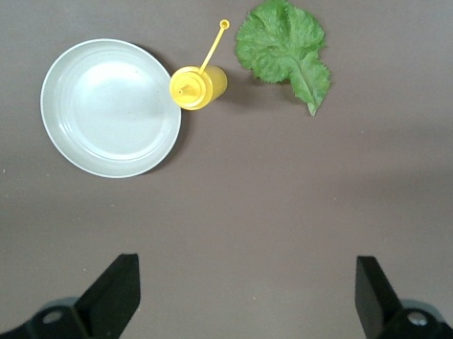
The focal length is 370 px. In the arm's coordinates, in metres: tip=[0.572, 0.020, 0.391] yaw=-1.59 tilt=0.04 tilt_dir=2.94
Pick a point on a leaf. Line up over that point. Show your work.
Leaf: at (280, 36)
Going straight down, the gripper lands at: (267, 128)
Offset right in the picture: about 0.019 m
Offset up in the picture: about 0.131 m
Picture right, in the arm's axes = (cos(yaw), sin(yaw)) = (cos(-1.59), sin(-1.59)) = (-0.019, -1.000)
Picture up, in the arm's axes = (-sin(yaw), cos(yaw)) = (1.000, -0.019)
Move = offset right * picture right + offset up * picture up = 0.019 * (-0.019, -1.000) + 0.131 * (1.000, -0.019) = (0.131, -0.021) m
Target = tip + move = (0.572, 0.020) + (0.131, -0.021) = (0.703, -0.001) m
Distance to move = sqrt(0.131^2 + (-0.021)^2) = 0.133 m
Already lined up (within 0.02 m)? 0.133 >= 0.02, so no
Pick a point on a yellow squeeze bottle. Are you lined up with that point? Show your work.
Yellow squeeze bottle: at (194, 87)
Going straight down, the gripper lands at: (267, 128)
Offset right in the picture: about -0.073 m
Offset up in the picture: about 0.069 m
Picture right, in the arm's axes = (cos(yaw), sin(yaw)) = (cos(-1.59), sin(-1.59)) = (-0.019, -1.000)
Picture up, in the arm's axes = (-sin(yaw), cos(yaw)) = (1.000, -0.019)
Move = offset right * picture right + offset up * picture up = -0.073 * (-0.019, -1.000) + 0.069 * (1.000, -0.019) = (0.070, 0.072) m
Target = tip + move = (0.572, 0.020) + (0.070, 0.072) = (0.642, 0.092) m
Distance to move = sqrt(0.070^2 + 0.072^2) = 0.100 m
Lined up (within 0.02 m)? 0.100 >= 0.02, so no
